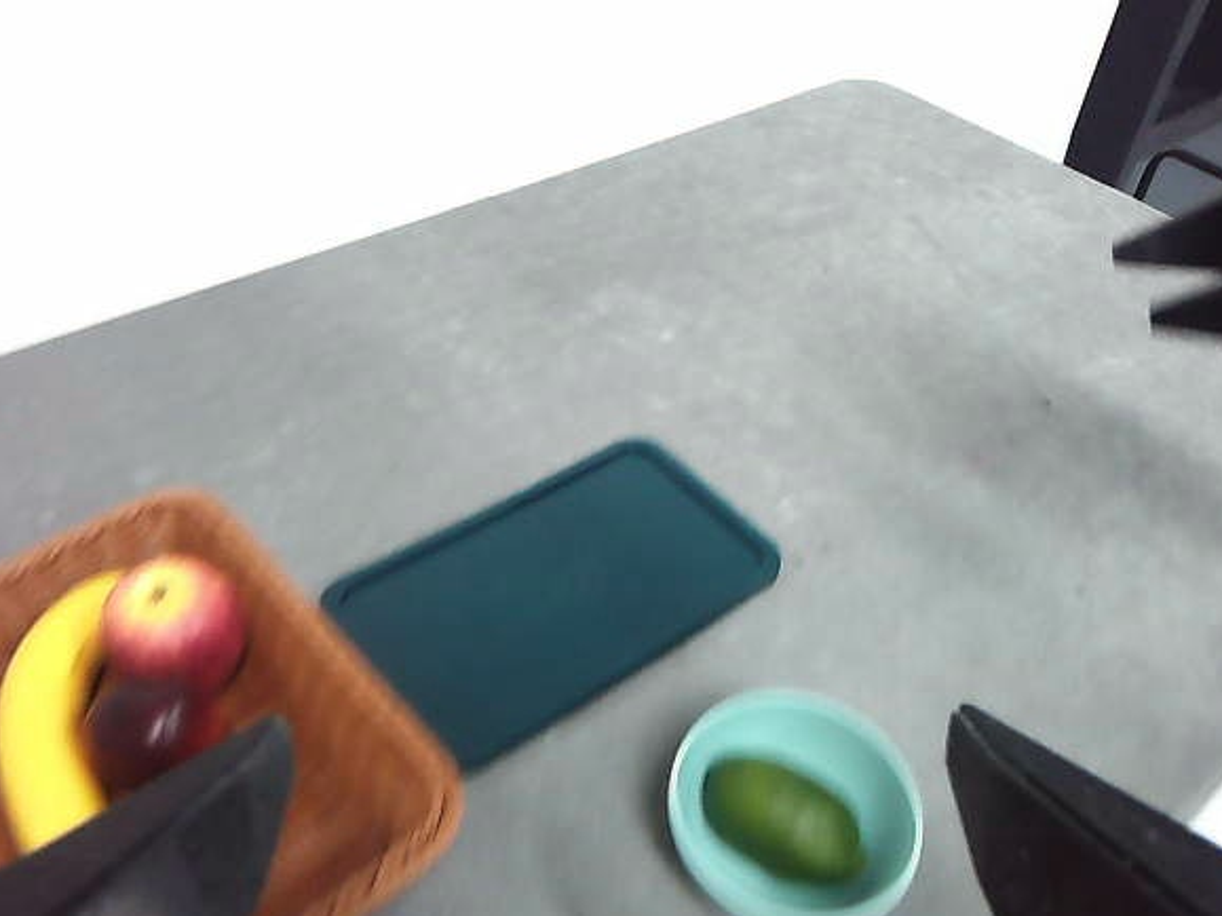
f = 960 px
[request] Working right-to-left across the frame, which of the avocado @ (779, 817) and the banana @ (51, 792) gets handled last, the banana @ (51, 792) or the avocado @ (779, 817)?
[reply] The banana
[request] Is it wrong to say the avocado @ (779, 817) isn't to the right of the banana @ (51, 792)?
[reply] Yes
